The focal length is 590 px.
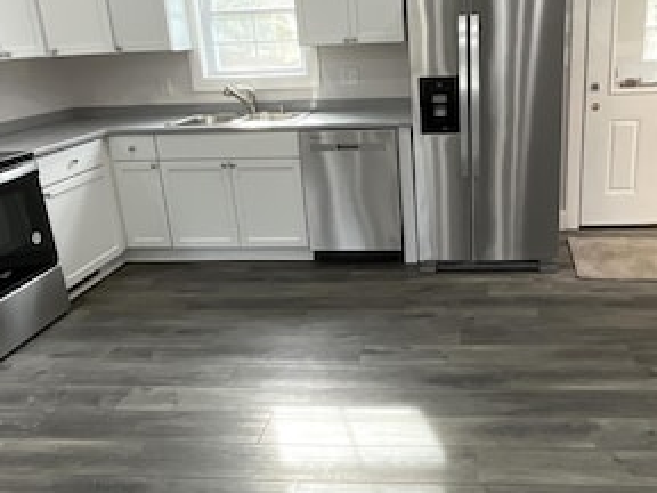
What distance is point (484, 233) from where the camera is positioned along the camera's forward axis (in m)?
3.58

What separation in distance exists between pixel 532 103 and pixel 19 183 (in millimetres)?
2794

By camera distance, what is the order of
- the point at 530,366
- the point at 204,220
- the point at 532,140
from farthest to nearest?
the point at 204,220, the point at 532,140, the point at 530,366

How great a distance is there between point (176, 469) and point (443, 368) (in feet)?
3.79

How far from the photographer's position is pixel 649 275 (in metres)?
3.27

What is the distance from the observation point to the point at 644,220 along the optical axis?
401 centimetres

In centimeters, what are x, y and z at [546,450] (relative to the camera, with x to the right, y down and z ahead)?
(81, 74, 210)

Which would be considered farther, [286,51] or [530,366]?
[286,51]

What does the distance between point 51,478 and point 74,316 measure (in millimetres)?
1432

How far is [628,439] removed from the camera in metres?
2.08

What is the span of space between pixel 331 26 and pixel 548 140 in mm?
1582

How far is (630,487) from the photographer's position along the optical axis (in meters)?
1.88

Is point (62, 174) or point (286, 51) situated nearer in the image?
point (62, 174)

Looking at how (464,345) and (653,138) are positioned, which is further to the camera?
(653,138)

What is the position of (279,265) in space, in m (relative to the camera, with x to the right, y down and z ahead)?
(-0.29, 0.12, 4.08)

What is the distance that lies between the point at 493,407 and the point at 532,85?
188 centimetres

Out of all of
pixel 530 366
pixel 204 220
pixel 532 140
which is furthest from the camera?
pixel 204 220

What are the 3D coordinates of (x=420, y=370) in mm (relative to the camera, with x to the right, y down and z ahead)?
(443, 560, 2685)

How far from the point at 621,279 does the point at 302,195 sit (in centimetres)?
206

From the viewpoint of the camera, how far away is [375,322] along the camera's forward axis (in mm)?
3165

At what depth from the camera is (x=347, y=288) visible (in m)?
3.62

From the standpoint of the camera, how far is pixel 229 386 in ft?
9.10

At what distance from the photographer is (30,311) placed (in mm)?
3374
